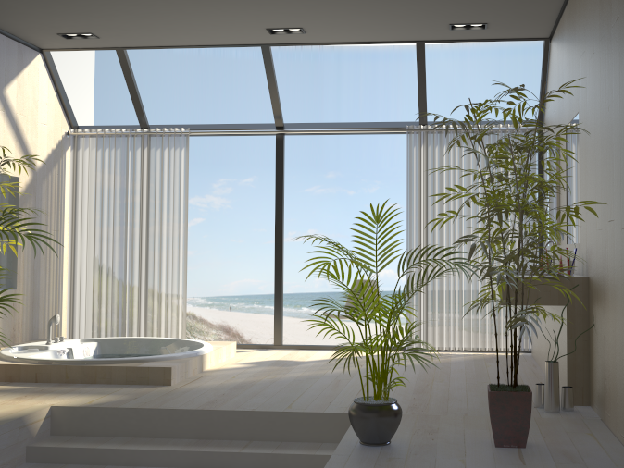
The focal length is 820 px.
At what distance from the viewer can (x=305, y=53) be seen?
18.2m

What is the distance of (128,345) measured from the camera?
7.40 metres

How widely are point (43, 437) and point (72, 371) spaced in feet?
3.13

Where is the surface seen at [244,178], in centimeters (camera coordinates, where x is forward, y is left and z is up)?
(1799, 145, 122)

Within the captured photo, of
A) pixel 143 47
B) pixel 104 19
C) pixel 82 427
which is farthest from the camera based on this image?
pixel 143 47

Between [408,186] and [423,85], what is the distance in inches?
36.9

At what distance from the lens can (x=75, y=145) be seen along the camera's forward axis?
26.7 ft

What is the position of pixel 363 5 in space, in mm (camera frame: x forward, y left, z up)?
(6030, -381, 1701)

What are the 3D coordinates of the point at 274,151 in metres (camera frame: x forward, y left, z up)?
(18.09, 0.82, 1.83)

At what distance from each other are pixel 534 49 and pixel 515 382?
1461 cm

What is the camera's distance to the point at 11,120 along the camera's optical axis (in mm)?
7152

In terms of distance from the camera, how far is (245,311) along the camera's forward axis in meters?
17.9

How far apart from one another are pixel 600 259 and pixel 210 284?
45.6 ft

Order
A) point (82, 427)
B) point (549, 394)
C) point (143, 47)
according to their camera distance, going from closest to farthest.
point (549, 394) < point (82, 427) < point (143, 47)

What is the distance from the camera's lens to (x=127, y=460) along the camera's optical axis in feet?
15.2

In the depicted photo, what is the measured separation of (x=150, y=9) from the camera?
20.6 ft

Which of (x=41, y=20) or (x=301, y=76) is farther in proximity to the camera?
(x=301, y=76)

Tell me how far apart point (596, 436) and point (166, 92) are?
583 inches

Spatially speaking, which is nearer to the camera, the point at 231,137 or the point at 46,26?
the point at 46,26

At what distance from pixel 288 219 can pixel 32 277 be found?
35.3ft

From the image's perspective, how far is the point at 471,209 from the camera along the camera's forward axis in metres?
7.45

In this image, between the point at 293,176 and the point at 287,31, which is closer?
the point at 287,31

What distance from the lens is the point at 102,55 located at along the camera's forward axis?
16957 millimetres
